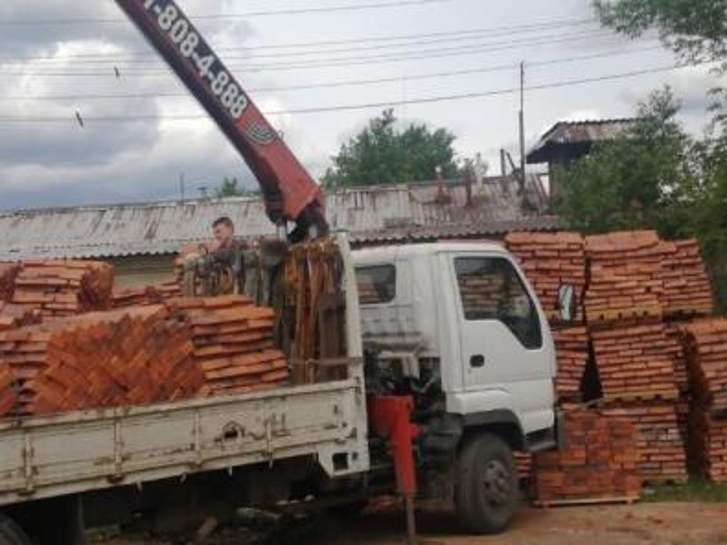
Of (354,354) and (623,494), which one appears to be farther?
(623,494)

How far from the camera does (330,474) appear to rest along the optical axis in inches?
338

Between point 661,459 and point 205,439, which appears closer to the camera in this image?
point 205,439

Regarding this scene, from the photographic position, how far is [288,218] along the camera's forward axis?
429 inches

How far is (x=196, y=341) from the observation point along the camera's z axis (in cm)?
820

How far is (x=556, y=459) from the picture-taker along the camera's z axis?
37.4 ft

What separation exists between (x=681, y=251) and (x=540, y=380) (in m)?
3.65

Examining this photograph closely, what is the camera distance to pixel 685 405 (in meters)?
13.0

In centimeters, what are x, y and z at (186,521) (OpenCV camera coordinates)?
(-126, 178, 813)

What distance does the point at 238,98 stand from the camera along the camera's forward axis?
10578mm

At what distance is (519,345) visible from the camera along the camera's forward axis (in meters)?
10.2

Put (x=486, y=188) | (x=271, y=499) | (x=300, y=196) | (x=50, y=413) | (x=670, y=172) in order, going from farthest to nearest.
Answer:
1. (x=486, y=188)
2. (x=670, y=172)
3. (x=300, y=196)
4. (x=271, y=499)
5. (x=50, y=413)

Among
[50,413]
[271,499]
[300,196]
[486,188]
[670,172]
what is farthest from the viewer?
[486,188]

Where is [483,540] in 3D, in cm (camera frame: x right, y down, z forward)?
(101, 226, 978)

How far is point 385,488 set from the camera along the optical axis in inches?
377

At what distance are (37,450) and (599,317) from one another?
7.17 meters

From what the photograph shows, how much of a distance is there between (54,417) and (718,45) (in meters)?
13.6

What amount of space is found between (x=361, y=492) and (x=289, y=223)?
9.64 ft

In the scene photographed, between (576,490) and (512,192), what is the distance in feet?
63.1

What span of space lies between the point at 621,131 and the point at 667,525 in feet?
61.5

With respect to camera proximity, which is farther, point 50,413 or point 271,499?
point 271,499

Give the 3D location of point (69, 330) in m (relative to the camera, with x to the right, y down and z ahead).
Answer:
(-1.94, 0.38, 7.51)

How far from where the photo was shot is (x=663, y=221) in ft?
62.9
